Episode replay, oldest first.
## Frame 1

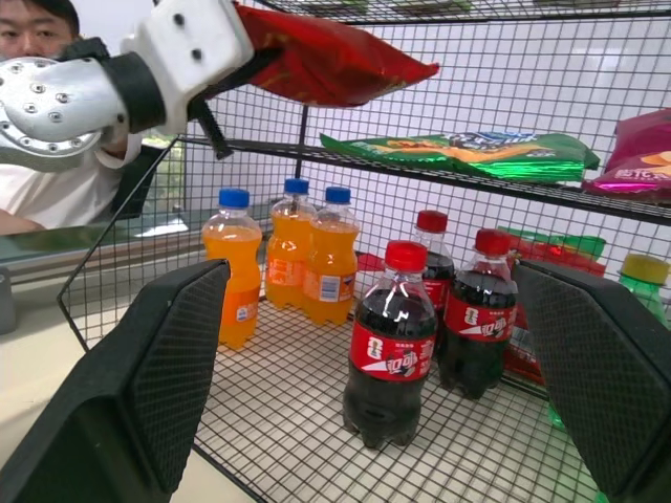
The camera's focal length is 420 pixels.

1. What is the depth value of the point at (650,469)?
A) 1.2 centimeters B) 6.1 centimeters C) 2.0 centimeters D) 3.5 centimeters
B)
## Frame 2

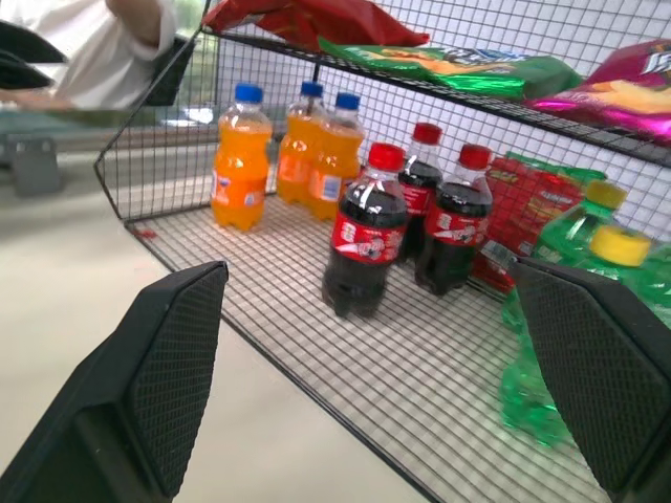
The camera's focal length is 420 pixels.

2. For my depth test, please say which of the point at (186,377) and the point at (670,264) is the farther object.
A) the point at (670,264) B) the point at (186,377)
A)
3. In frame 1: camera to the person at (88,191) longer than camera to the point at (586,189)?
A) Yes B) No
A)
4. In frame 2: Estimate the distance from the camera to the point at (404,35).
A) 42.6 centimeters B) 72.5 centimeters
A)
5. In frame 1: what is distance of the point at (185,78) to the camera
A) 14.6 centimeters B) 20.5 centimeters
B)
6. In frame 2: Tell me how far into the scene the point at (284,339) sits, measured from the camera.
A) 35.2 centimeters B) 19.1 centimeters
A)
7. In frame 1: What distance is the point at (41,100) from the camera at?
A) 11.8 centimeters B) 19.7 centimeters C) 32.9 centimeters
B)
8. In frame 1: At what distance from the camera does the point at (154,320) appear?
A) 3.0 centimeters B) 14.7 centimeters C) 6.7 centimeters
C)
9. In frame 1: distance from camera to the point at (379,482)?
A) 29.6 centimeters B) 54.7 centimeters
A)
